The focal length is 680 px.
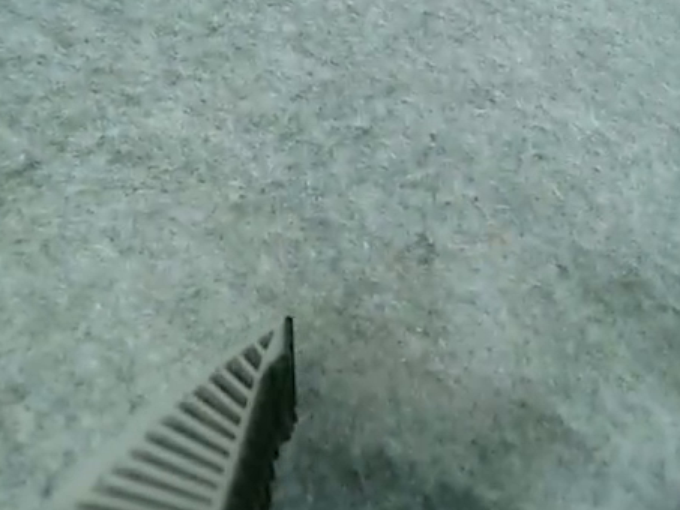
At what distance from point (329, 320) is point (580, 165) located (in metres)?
0.148

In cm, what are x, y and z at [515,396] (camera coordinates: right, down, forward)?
(5.6, 4.6, 21.8)

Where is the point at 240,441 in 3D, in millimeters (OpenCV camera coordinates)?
(-14, 26, 95)

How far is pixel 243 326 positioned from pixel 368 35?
14.8 centimetres

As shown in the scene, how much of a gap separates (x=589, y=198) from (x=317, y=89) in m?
0.123

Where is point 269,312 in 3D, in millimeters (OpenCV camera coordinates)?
(-21, 17, 202)

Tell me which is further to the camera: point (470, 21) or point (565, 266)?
point (470, 21)

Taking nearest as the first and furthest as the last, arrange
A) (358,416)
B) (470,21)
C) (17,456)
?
(17,456)
(358,416)
(470,21)

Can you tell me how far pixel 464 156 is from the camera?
0.267 m

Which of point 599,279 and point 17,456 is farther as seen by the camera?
point 599,279

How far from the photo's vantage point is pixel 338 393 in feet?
0.646

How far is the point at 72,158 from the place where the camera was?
204 millimetres

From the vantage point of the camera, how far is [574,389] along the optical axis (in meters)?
0.228

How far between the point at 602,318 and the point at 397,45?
0.459 ft

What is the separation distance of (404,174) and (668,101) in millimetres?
180

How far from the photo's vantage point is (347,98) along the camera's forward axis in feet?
0.850

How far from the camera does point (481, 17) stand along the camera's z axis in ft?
1.051

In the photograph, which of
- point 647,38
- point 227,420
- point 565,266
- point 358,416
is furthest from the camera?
point 647,38

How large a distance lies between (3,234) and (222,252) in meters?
0.059

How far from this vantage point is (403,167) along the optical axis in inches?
9.91

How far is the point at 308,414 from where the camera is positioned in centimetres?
19.1

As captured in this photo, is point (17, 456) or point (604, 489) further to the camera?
point (604, 489)

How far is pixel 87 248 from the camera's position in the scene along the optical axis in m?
0.192
